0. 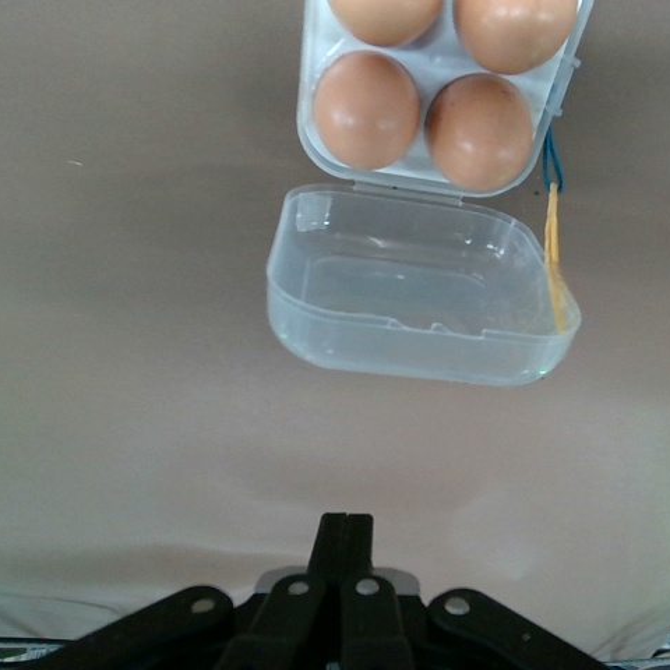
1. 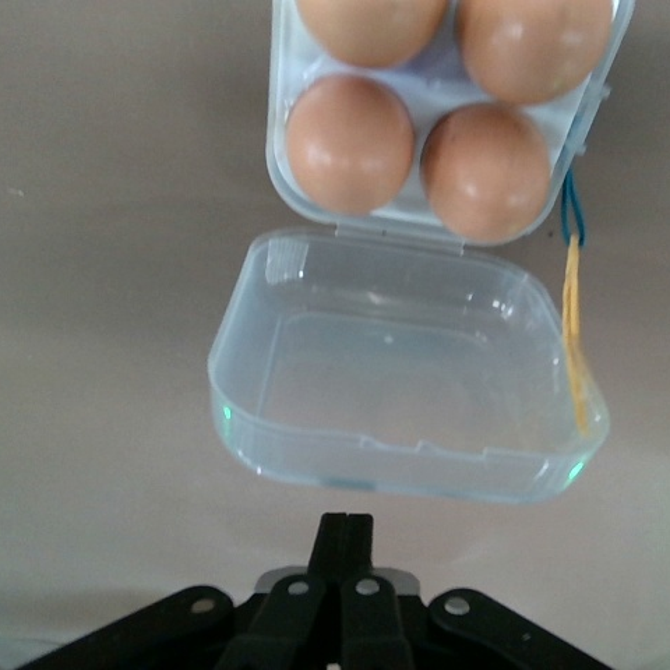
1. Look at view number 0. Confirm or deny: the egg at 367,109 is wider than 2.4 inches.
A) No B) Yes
A) No
